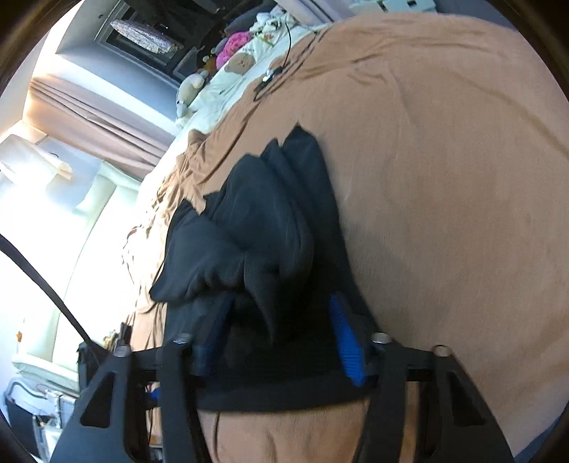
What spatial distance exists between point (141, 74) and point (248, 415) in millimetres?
2448

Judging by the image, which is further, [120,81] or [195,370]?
[120,81]

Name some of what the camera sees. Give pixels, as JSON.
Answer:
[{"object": "brown blanket", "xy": [445, 178]}]

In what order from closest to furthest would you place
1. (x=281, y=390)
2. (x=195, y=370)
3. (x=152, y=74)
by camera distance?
(x=195, y=370) → (x=281, y=390) → (x=152, y=74)

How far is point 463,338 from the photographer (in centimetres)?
7.1

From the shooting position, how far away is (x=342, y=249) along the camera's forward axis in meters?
0.156

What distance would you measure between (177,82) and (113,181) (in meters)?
1.228

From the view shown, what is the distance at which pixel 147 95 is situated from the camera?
4.300 feet

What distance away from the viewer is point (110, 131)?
1.180 metres

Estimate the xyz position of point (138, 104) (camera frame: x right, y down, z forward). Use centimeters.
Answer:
(-105.7, -96.4, 119.2)

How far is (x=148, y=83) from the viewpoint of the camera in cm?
140.3

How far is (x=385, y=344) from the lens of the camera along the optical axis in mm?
70

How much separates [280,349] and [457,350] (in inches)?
4.37

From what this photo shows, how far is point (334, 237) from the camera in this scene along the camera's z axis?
16.3 centimetres

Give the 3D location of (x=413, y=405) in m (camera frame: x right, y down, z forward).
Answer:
(0.070, 0.091, 0.079)

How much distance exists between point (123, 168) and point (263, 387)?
6.516 ft

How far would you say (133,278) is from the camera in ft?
2.742

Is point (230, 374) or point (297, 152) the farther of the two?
point (297, 152)
